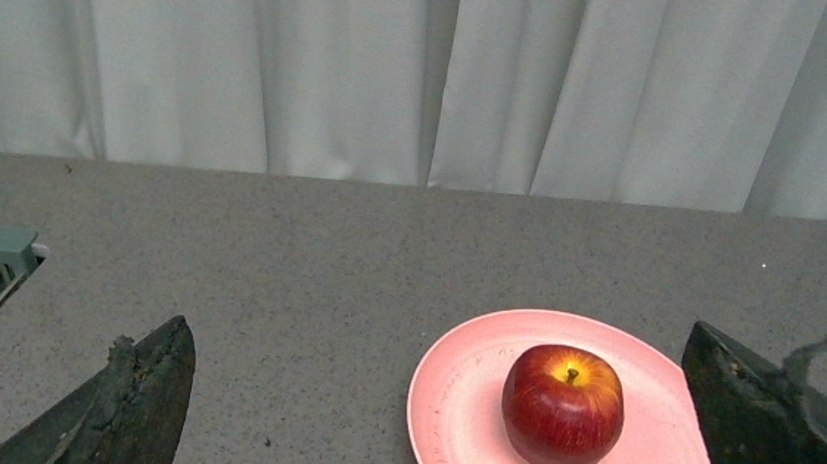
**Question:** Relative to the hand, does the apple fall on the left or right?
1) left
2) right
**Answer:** 2) right

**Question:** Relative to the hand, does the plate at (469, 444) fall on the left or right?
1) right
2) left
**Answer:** 1) right

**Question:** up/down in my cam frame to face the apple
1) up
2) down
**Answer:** 2) down

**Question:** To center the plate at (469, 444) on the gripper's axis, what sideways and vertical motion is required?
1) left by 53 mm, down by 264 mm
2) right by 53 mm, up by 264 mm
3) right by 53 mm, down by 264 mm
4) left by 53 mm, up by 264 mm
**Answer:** 3) right by 53 mm, down by 264 mm

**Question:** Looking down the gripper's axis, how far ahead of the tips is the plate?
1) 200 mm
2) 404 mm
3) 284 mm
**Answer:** 1) 200 mm

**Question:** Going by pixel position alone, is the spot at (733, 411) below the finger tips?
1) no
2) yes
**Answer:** 2) yes

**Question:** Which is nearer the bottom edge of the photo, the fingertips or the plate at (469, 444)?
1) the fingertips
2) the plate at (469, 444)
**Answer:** 2) the plate at (469, 444)

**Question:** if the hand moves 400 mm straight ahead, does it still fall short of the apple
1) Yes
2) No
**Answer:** 2) No

